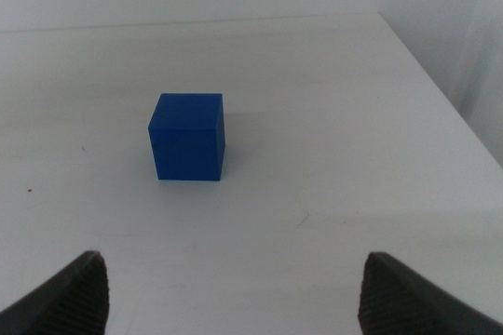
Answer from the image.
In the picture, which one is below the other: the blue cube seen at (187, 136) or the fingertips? the fingertips
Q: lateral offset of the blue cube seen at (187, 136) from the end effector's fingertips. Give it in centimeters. 2.5 left
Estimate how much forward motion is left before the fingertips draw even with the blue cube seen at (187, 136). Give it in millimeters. 199
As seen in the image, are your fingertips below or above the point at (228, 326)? above
